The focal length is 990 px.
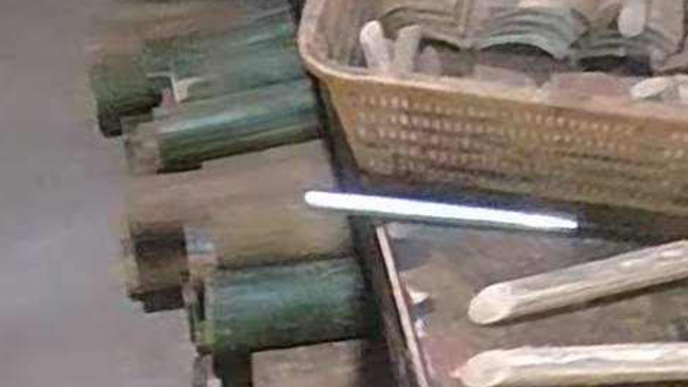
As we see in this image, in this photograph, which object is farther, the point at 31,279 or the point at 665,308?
the point at 31,279

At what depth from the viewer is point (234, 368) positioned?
1152 mm

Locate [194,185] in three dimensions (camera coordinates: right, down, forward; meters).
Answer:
(-0.192, -0.010, 1.268)

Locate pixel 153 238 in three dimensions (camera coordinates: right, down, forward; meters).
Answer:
(-0.240, 0.058, 1.250)

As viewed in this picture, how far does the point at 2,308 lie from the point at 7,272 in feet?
0.16

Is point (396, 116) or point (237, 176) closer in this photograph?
point (396, 116)

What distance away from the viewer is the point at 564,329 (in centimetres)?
56.4

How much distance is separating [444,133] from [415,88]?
0.05 meters

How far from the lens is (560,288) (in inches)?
22.84

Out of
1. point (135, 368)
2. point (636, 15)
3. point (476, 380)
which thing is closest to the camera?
point (476, 380)

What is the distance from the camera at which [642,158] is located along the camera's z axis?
595mm

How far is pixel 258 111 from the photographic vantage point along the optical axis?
1268 mm

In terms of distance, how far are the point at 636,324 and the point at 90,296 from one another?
83.7 cm

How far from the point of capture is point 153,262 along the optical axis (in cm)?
124.2

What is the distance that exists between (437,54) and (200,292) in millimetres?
579

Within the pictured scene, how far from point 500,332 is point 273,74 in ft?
2.48

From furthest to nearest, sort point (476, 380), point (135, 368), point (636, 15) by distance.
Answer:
point (135, 368) → point (636, 15) → point (476, 380)

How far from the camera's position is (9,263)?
127.5 cm

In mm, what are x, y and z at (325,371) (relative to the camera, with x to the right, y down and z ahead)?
(-20, 194, 1079)

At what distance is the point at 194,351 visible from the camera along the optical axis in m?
1.19

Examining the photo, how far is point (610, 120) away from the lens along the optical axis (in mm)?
565

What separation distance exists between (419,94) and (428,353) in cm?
14.7

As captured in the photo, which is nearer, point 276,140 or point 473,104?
point 473,104
